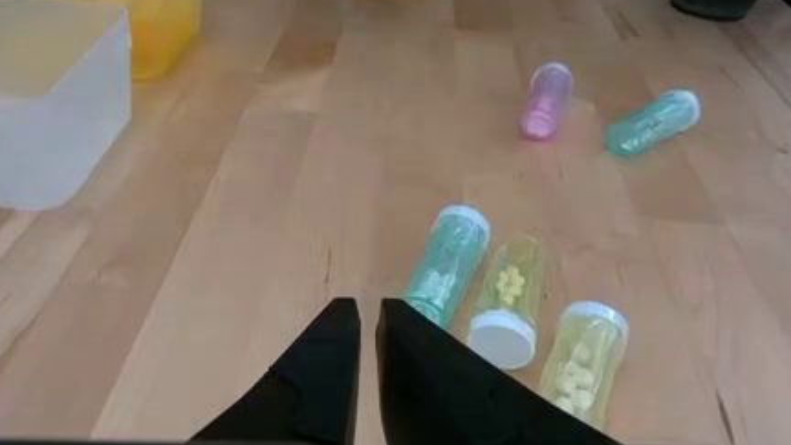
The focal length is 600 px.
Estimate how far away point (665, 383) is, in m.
0.25
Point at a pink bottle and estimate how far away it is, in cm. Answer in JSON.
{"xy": [550, 94], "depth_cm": 39.1}
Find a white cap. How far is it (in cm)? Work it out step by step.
Location: (500, 339)
Edges: (473, 318), (532, 358)
Size in pixels = sqrt((532 - 473)**2 + (358 - 318)**2) = 71 px
Real size ~ 2.8 cm
Depth = focal length * real size / size in pixels = 600 * 2.8 / 71 = 23.7 cm
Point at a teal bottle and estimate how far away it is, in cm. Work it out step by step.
Location: (671, 112)
Edges: (609, 146), (698, 99)
Size in pixels = sqrt((698 - 609)**2 + (146 - 99)**2) = 101 px
Real size ~ 6.3 cm
Depth = focal length * real size / size in pixels = 600 * 6.3 / 101 = 37.4 cm
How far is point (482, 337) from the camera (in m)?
0.24
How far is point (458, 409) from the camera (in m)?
0.07
